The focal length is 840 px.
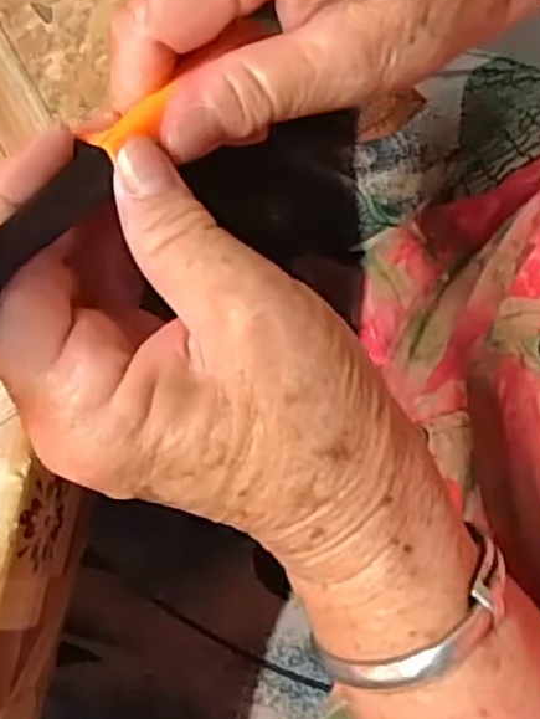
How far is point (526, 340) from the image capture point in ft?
0.964

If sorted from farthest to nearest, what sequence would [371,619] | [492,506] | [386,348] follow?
[386,348] > [492,506] > [371,619]

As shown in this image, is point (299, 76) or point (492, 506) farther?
point (492, 506)

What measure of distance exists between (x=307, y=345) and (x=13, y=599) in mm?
129

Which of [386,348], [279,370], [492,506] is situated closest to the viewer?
[279,370]

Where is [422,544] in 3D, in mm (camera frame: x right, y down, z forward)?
(35, 43, 205)

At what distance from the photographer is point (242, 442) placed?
0.186m

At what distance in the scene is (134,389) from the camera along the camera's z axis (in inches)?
7.35

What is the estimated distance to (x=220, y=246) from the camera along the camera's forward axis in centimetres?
19.1

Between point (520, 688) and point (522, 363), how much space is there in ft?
0.379

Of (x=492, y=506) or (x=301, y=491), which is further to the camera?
(x=492, y=506)

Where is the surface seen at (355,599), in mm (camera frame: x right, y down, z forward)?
(20, 56, 208)

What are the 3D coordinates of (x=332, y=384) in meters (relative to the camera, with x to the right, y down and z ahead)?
(0.013, 0.005, 0.190)

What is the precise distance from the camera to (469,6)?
0.220m

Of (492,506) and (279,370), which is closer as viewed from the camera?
(279,370)

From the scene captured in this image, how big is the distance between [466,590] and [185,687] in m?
0.214

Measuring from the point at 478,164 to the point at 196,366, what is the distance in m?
0.268

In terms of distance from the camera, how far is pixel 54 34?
273 millimetres

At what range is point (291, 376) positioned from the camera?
186 mm

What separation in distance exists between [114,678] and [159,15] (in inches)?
11.48

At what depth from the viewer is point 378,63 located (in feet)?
0.708

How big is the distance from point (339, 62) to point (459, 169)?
21.6cm

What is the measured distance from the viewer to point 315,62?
21.4 cm
